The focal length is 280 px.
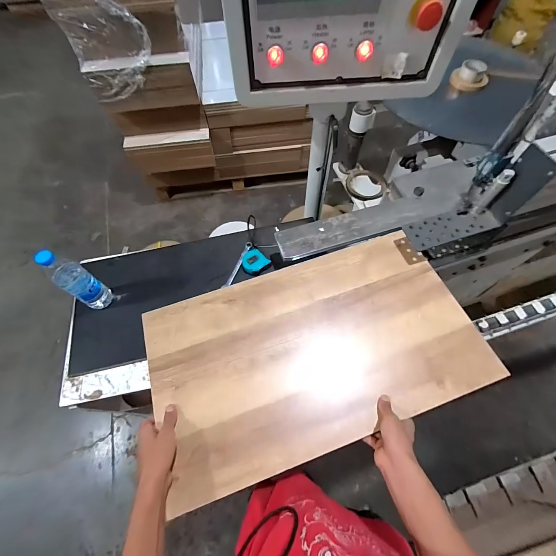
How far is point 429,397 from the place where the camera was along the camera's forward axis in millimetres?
551

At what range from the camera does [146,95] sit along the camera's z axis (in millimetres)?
1320

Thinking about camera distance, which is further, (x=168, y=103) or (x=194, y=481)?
(x=168, y=103)

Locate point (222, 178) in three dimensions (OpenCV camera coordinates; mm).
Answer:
(-372, -667, 1904)

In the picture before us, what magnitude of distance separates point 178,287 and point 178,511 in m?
0.498

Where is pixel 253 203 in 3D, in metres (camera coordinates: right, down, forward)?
(-0.169, -0.523, 1.998)

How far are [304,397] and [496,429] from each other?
127.2cm

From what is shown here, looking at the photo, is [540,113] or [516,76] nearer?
[540,113]

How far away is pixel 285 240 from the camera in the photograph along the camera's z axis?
74.4 cm

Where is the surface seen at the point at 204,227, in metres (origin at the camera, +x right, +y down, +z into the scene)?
(-0.495, -0.337, 1.914)

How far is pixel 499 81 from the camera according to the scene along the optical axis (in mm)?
1024

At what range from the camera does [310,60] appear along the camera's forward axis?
51.8 centimetres

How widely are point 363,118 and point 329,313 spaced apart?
84.8cm

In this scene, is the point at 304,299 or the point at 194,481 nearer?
the point at 194,481

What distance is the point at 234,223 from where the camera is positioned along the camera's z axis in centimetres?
178.9

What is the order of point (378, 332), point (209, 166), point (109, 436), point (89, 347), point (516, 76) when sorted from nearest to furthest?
1. point (378, 332)
2. point (89, 347)
3. point (516, 76)
4. point (109, 436)
5. point (209, 166)

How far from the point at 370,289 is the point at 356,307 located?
59 millimetres

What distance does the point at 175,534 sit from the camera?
3.608 feet

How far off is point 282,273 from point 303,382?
0.847 ft

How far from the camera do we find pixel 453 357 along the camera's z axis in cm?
58.5

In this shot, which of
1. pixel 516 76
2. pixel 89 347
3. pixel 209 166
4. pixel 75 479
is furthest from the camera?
pixel 209 166

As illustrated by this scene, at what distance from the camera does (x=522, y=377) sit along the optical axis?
1.396 metres

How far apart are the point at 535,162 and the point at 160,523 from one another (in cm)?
91.5
